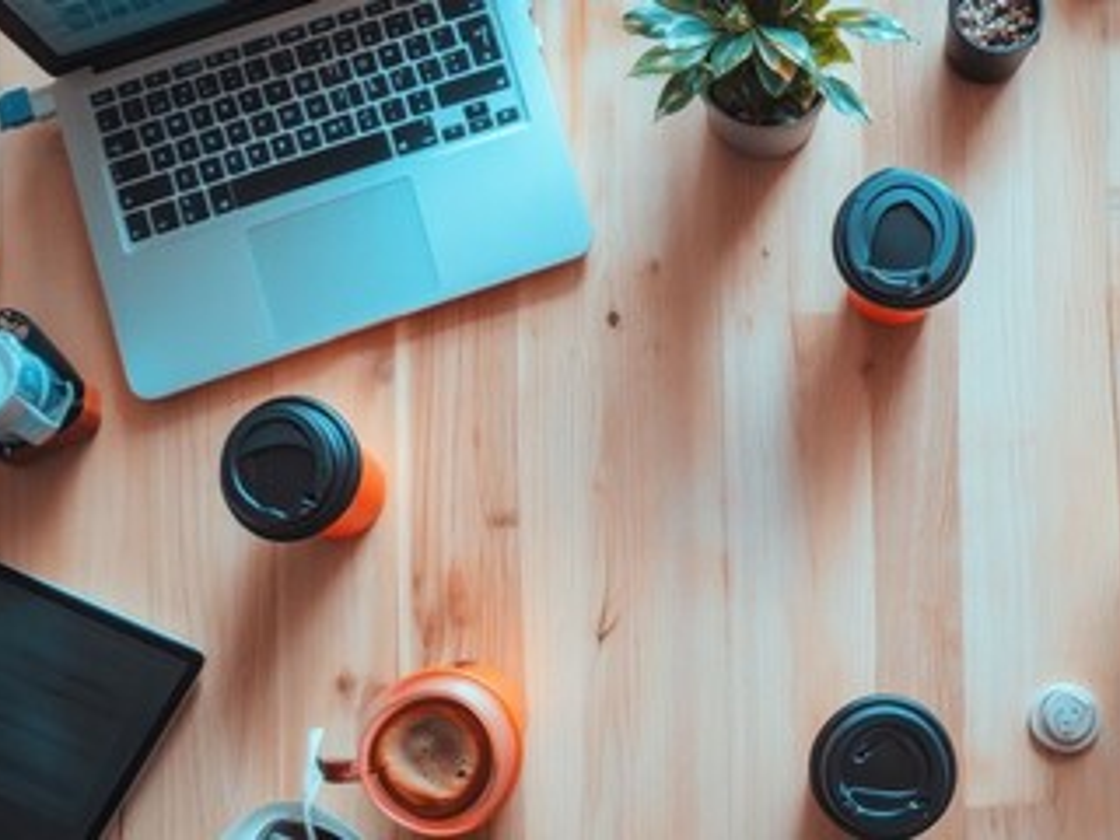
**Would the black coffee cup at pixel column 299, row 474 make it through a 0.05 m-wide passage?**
nope

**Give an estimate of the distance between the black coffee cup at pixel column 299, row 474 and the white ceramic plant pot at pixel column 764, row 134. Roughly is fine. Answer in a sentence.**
The black coffee cup at pixel column 299, row 474 and the white ceramic plant pot at pixel column 764, row 134 sit about 0.4 m from each other.

